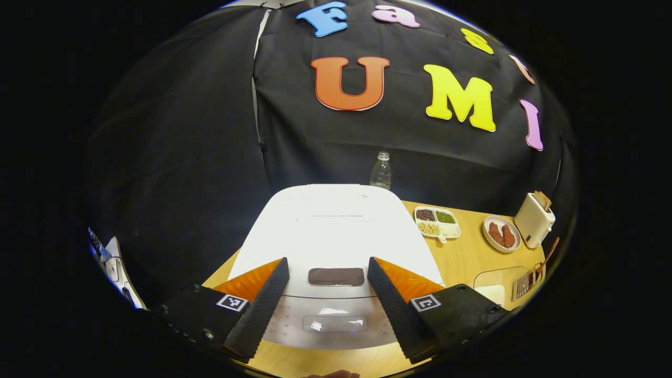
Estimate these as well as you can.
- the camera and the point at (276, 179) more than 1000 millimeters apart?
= no
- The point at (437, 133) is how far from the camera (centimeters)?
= 52.2
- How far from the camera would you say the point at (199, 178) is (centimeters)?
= 48.3
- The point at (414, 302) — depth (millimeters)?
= 65
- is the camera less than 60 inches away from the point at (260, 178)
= yes
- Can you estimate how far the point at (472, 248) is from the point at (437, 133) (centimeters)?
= 47.5
